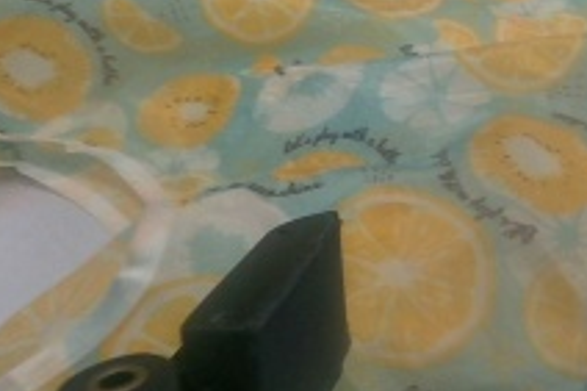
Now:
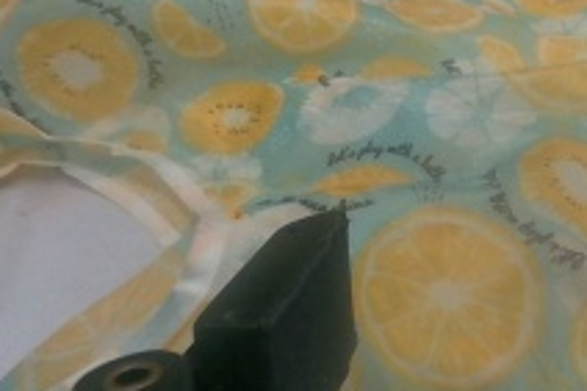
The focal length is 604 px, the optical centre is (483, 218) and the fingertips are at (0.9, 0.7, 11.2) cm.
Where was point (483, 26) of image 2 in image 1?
[440, 10]
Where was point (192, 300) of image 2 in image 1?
[137, 287]
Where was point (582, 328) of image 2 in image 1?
[534, 300]
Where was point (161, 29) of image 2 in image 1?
[114, 24]
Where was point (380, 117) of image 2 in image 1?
[336, 104]
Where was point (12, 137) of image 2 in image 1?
out of view
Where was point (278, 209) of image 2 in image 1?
[226, 194]
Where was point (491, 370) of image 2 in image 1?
[442, 345]
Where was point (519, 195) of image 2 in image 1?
[470, 172]
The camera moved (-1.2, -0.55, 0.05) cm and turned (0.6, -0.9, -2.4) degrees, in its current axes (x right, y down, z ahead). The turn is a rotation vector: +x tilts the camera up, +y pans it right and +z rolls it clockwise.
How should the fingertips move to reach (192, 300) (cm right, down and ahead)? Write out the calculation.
In image 1: (137, 287)
Lens distortion: small
With the camera's turn undone = (137, 287) rotated by (-0.6, 0.9, 2.4) degrees = (146, 279)
Disparity in x = 146 − 192 = -46 px
Pixels from centre = 146 − 483 = -337 px
Depth = (focal length × move right − pixels from centre × move ahead) ÷ disparity = (604 × (-1.2) − (-337) × 0.05) ÷ (-46) = (-724.8 − (-16.85)) ÷ (-46) = -707.95 ÷ (-46) = 15.4 cm
Right of the camera = (x − centre x) × depth ÷ focal length = (192 − 483) × 15.4 ÷ 604 = -7.4 cm
Down from the camera = (y − centre y) × depth ÷ focal length = (300 − 218) × 15.4 ÷ 604 = 2.1 cm
Offset = (right, down, depth) − fingertips = (-7.4, 2.1, 15.4) − (0.9, 0.7, 11.2) = (-8.3, 1.4, 4.2) cm
Would the fingertips close on that exact spot? no
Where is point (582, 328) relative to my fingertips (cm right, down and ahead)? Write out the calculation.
In image 1: (534, 300)
Lens distortion: small
With the camera's turn undone = (534, 300) rotated by (-0.6, 0.9, 2.4) degrees = (540, 309)
Disparity in x = 540 − 582 = -42 px
Pixels from centre = 540 − 483 = 57 px
Depth = (focal length × move right − pixels from centre × move ahead) ÷ disparity = (604 × (-1.2) − 57 × 0.05) ÷ (-42) = (-724.8 − 2.85) ÷ (-42) = -727.65 ÷ (-42) = 17.3 cm
Right of the camera = (x − centre x) × depth ÷ focal length = (582 − 483) × 17.3 ÷ 604 = 2.8 cm
Down from the camera = (y − centre y) × depth ÷ focal length = (328 − 218) × 17.3 ÷ 604 = 3.2 cm
Offset = (right, down, depth) − fingertips = (2.8, 3.2, 17.3) − (0.9, 0.7, 11.2) = (1.9, 2.5, 6.1) cm
Would the fingertips close on that exact spot? no
